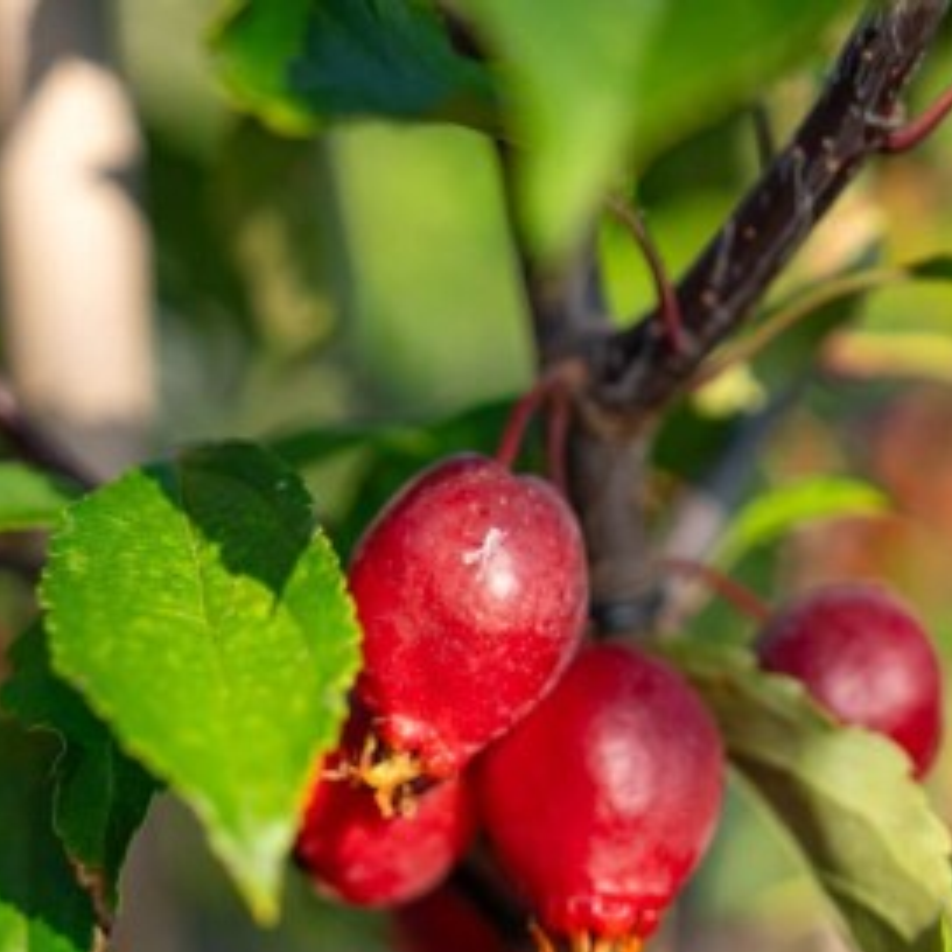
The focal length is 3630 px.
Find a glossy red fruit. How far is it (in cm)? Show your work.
Position in the image: (463, 607)
Endpoints: (418, 771), (502, 467)
Apparent span = √((502 − 418)² + (771 − 467)²) = 315 px
Actual span ≈ 2.7 cm
Depth = focal length × actual span / apparent span = 3630 × 2.7 / 315 = 31.1 cm
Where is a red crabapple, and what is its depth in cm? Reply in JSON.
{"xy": [603, 813], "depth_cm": 32.0}
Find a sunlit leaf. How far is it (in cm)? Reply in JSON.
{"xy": [873, 890], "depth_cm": 33.3}
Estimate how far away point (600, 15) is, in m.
0.233
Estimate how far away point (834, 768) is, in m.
0.332
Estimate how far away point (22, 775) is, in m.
0.334
